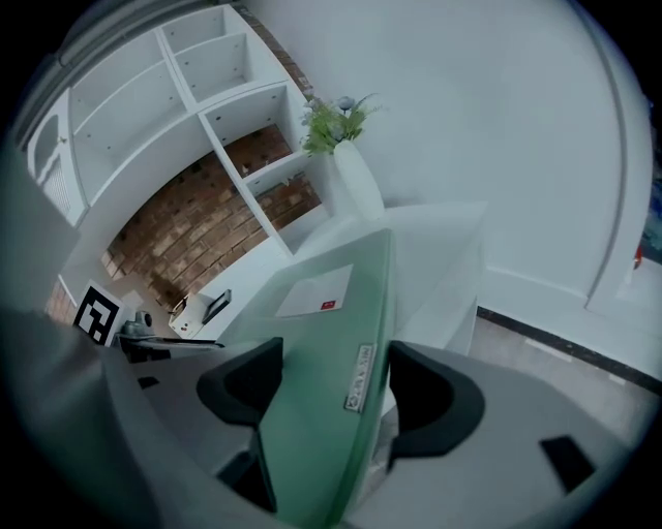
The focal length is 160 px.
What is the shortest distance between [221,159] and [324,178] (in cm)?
33.6

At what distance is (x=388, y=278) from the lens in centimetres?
10.7

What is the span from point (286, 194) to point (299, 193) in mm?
64

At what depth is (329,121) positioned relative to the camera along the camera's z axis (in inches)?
10.68

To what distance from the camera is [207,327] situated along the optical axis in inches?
15.07

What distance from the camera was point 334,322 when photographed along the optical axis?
0.10 m

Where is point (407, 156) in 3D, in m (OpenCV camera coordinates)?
(0.254, -0.384, 0.458)

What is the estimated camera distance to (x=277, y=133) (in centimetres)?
56.8

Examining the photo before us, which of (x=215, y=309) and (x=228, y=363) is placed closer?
(x=228, y=363)

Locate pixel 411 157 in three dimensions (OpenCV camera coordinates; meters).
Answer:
(0.265, -0.375, 0.449)

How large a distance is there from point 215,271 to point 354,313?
721mm

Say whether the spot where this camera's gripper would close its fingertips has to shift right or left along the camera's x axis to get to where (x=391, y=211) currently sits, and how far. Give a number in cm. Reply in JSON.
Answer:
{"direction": "right", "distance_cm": 15.5}

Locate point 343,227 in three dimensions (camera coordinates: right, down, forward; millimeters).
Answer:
(27, -114, 467)

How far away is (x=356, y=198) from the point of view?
37.2 cm

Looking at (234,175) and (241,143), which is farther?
(241,143)

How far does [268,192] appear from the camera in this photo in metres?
0.62

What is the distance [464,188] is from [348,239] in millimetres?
417

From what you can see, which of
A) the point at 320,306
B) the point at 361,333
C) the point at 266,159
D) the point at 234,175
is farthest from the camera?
the point at 266,159

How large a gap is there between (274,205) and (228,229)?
0.23 metres

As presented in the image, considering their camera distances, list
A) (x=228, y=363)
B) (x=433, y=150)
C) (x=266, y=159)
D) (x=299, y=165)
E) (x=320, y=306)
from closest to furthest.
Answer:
(x=228, y=363) → (x=320, y=306) → (x=433, y=150) → (x=299, y=165) → (x=266, y=159)

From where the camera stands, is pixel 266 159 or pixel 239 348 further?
pixel 266 159

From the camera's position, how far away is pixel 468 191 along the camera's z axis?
0.38 m

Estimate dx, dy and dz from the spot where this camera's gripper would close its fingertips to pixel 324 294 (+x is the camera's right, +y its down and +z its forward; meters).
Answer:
(-0.001, -0.030, 0.011)

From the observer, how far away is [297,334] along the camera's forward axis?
0.10 meters

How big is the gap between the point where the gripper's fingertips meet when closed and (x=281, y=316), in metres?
0.04

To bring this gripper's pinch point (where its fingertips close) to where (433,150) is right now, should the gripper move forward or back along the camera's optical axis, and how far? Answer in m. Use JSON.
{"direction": "forward", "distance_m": 0.270}

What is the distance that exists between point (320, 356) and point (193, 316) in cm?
53.5
